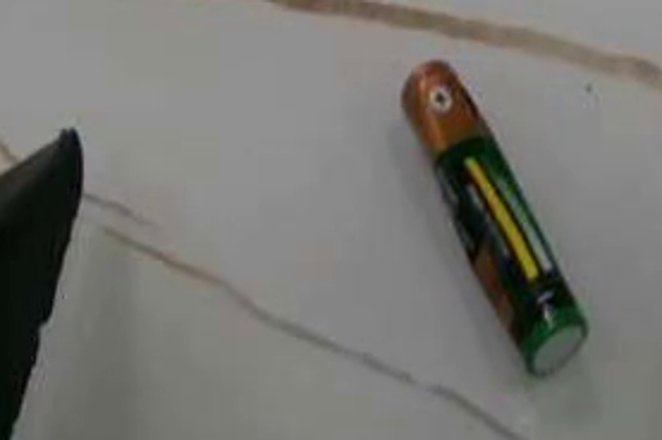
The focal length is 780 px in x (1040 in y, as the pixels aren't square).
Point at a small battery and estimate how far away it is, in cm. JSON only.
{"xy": [498, 218], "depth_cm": 11.5}
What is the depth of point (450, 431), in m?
0.108
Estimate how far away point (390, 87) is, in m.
0.143
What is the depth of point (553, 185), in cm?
13.0
